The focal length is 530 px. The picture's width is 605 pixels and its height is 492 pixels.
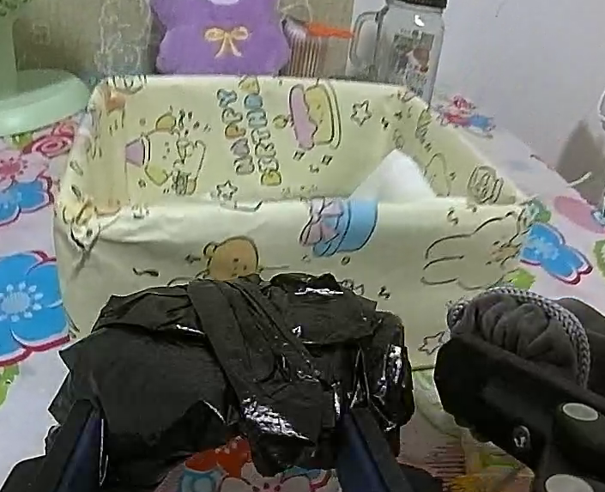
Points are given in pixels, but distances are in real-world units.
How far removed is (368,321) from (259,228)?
6.8 centimetres

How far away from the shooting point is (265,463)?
0.10 metres

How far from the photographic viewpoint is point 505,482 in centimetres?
18.5

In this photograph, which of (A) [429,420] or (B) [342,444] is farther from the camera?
(A) [429,420]

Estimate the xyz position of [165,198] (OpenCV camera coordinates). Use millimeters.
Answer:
(-86, -30, 327)

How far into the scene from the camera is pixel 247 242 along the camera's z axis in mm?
182

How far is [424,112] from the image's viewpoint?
11.96 inches

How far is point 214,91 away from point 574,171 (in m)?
0.83

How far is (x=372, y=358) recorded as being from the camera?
0.12 m

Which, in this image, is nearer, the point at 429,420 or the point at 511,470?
the point at 511,470

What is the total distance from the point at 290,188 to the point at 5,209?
203 mm

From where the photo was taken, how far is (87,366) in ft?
0.35

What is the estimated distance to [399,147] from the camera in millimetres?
329

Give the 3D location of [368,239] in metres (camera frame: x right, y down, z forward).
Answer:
(0.025, -0.003, 0.196)

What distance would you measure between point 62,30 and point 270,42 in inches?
10.44

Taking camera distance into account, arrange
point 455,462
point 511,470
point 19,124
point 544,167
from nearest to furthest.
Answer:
point 511,470
point 455,462
point 19,124
point 544,167

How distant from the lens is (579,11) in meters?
0.72

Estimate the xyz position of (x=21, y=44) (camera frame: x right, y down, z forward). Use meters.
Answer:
(-0.337, -0.259, 0.555)

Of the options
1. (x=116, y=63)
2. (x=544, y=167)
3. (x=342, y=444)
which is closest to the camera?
(x=342, y=444)

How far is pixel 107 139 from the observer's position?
0.26 m

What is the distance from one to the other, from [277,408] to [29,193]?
335 millimetres

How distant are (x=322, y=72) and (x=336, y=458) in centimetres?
55.8

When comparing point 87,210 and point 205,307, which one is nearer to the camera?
point 205,307
